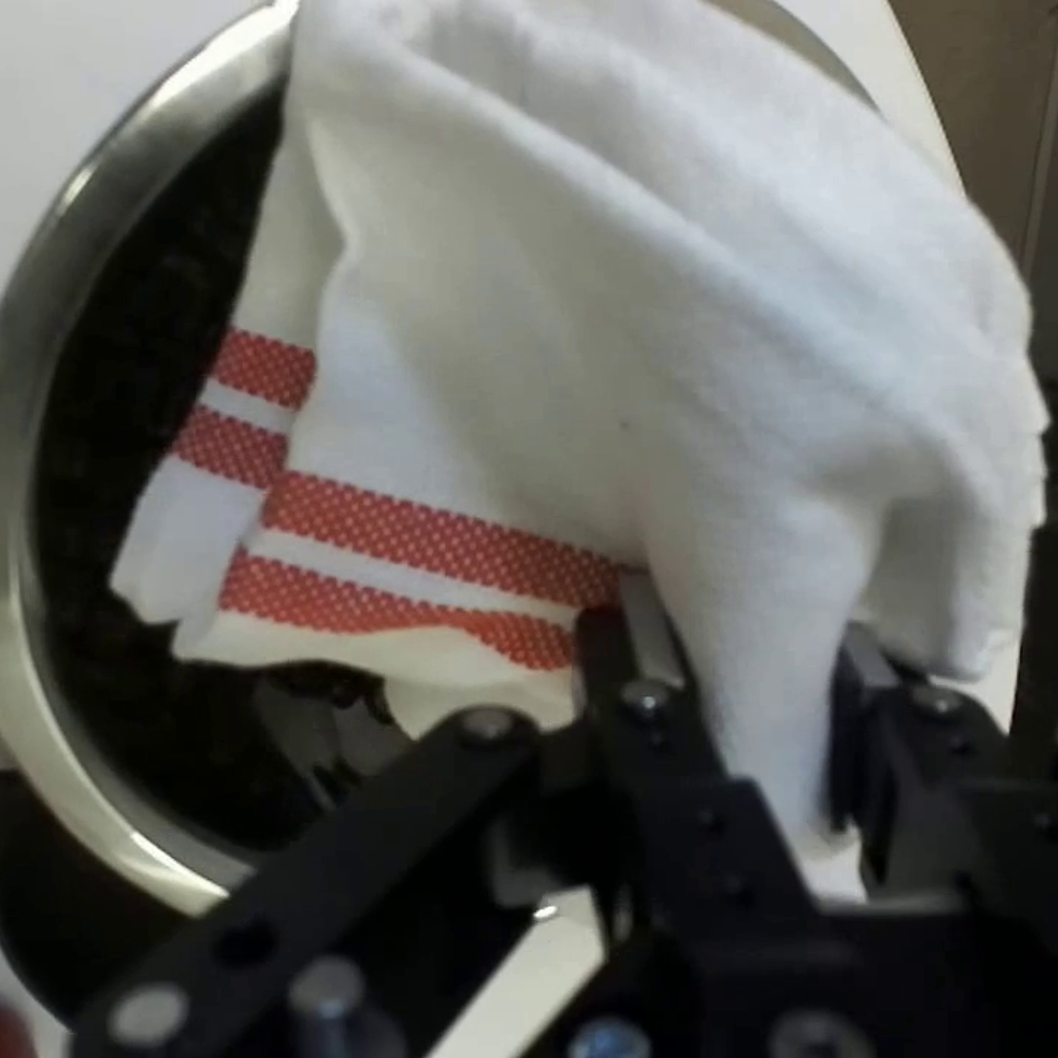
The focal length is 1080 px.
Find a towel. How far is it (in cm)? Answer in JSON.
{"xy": [625, 343], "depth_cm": 14.0}
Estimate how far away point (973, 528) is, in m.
0.14
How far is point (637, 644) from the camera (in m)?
0.15
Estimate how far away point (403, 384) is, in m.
0.15
